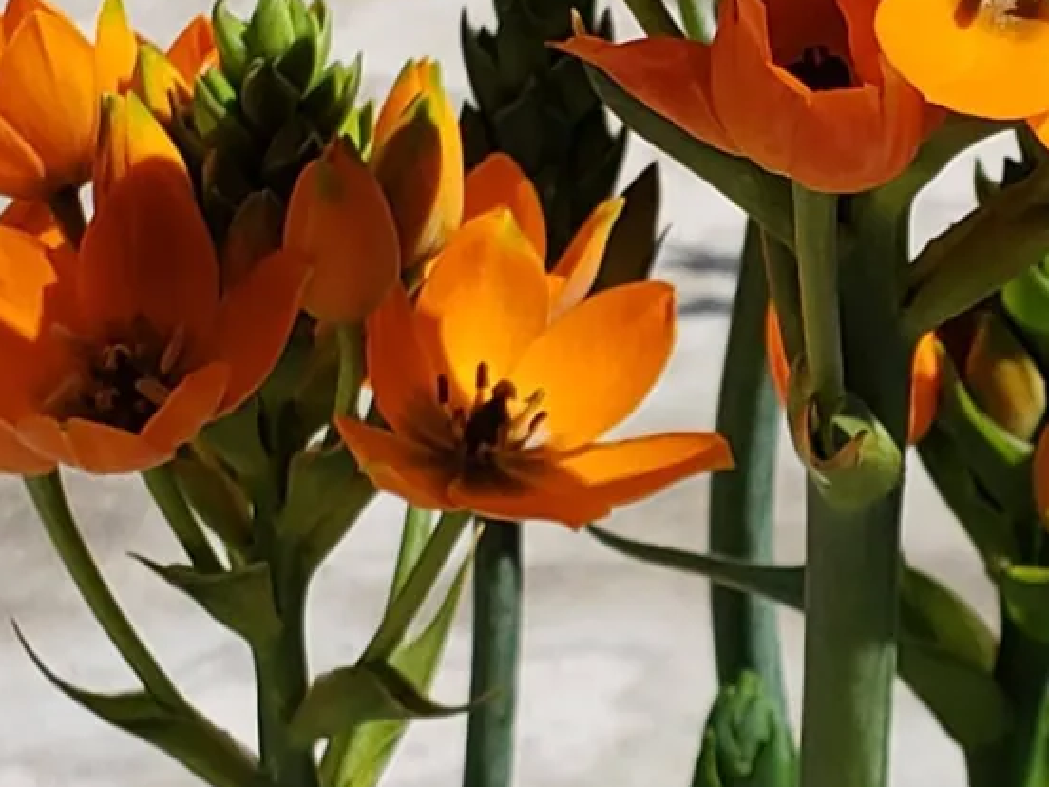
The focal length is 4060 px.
What is the distance between the camera and the green stem at x=747, y=481 (metres)? Digits only.
0.462
What is the distance between the camera and pixel x=601, y=175 (metres)? Digits only.
0.439
What is the distance between the camera and pixel x=57, y=362 (metres)? Digits only.
0.386
What is the distance between the camera and pixel x=103, y=449 (metres)? Digits only.
0.370
What is the distance between the camera and pixel x=1015, y=86 (metres)? Digits only.
0.339
Please give distance of the green stem at x=747, y=481 from pixel x=601, y=175. [metres] Digits only.
0.045
